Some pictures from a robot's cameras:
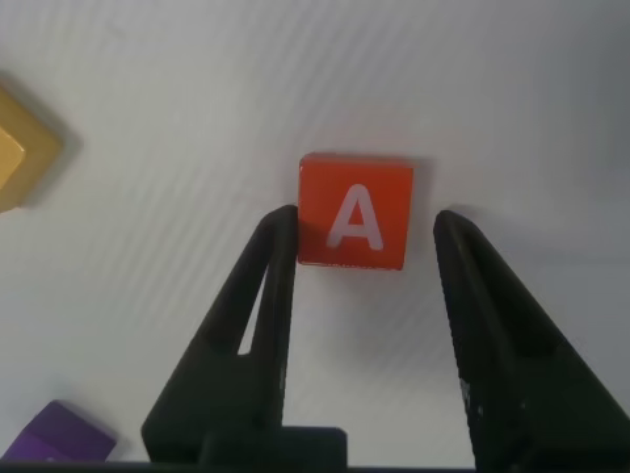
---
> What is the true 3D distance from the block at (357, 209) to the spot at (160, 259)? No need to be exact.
7 centimetres
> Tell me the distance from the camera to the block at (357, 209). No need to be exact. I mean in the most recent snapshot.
11 centimetres
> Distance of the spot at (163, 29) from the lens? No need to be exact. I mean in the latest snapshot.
12 centimetres
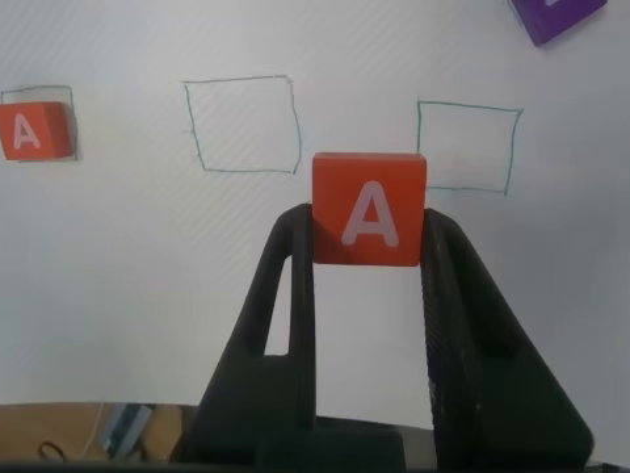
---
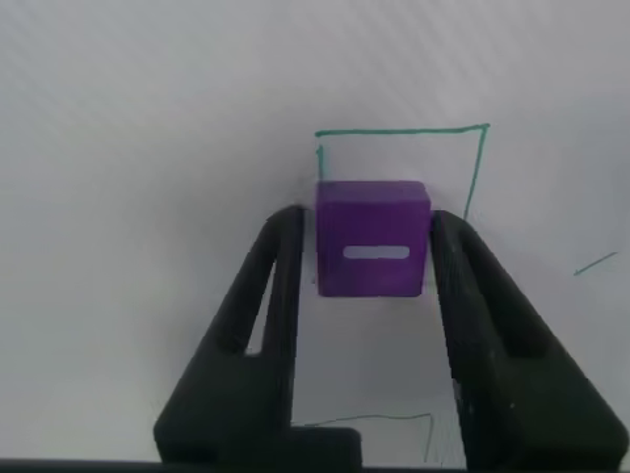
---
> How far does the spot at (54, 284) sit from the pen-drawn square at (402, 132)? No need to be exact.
12 centimetres
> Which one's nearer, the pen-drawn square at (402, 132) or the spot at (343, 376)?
the pen-drawn square at (402, 132)
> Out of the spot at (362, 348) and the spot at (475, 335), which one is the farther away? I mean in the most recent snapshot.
the spot at (362, 348)
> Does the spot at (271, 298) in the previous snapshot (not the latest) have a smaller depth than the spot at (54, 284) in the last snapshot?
yes
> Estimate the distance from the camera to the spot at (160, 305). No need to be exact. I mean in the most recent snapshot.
14 centimetres
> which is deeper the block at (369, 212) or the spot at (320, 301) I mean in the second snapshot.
the spot at (320, 301)
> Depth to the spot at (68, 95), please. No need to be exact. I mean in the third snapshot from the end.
13 centimetres
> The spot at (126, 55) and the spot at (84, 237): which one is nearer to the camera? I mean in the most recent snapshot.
the spot at (126, 55)
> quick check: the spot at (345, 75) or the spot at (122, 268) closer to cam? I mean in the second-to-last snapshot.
the spot at (345, 75)
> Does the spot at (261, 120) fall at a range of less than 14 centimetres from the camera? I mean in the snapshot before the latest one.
no
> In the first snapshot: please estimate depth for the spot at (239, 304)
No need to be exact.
11 centimetres
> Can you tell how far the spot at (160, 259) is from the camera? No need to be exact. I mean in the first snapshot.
14 centimetres
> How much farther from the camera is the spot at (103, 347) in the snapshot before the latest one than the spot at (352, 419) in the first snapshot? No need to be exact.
13 centimetres
